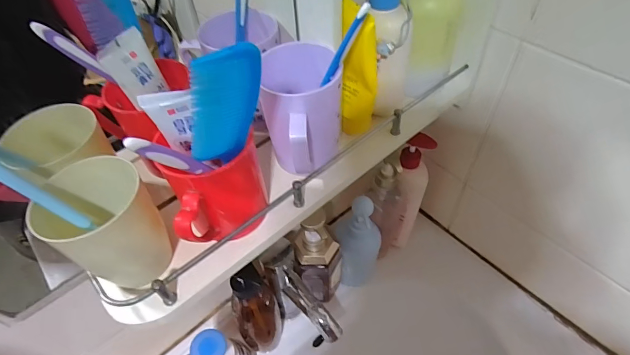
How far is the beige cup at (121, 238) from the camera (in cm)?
32.4
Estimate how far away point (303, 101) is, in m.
0.340
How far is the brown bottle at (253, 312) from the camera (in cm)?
52.1
